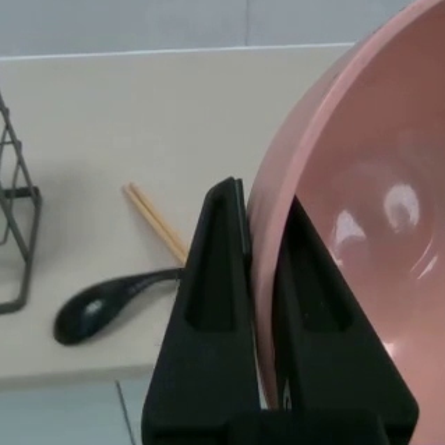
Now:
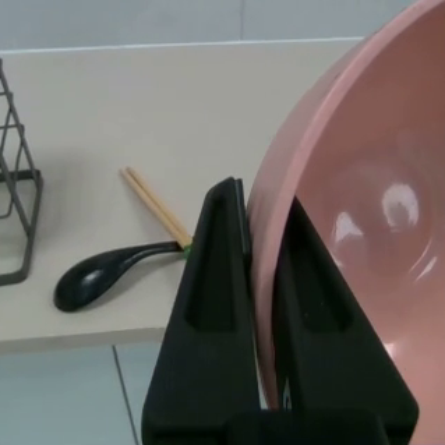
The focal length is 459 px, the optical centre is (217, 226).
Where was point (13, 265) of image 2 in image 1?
[9, 293]
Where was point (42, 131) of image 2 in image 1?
[41, 145]
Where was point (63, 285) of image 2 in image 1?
[63, 316]
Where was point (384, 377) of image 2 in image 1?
on the gripper
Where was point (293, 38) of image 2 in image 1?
[297, 44]
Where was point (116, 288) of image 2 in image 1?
[119, 319]
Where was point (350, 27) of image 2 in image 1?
[355, 32]
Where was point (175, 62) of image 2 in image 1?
[176, 70]
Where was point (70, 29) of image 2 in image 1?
[68, 37]
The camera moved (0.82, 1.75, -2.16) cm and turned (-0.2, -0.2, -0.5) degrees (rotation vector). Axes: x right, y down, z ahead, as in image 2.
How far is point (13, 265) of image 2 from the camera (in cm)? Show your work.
Match in image 1: (9, 293)
Lens distortion: small
With the camera's turn undone = (9, 293) rotated by (0.2, 0.2, 0.5) degrees = (10, 289)
Parallax in y = 289 - 265 = 24 px
Pixels from centre = 289 - 226 = 63 px
Depth = (focal length * move down - pixels from centre * move ahead) / parallax = (459 * 1.75 - 63 * (-2.16)) / 24 = (803.25 - (-136.08)) / 24 = 939.33 / 24 = 39.1 cm
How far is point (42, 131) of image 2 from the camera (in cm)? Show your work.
Match in image 1: (41, 145)
Lens distortion: small
With the camera's turn undone = (41, 145) rotated by (0.2, 0.2, 0.5) degrees = (43, 142)
Parallax in y = 142 - 131 = 11 px
Pixels from centre = 142 - 226 = -84 px
Depth = (focal length * move down - pixels from centre * move ahead) / parallax = (459 * 1.75 - (-84) * (-2.16)) / 11 = (803.25 - 181.44) / 11 = 621.81 / 11 = 56.5 cm
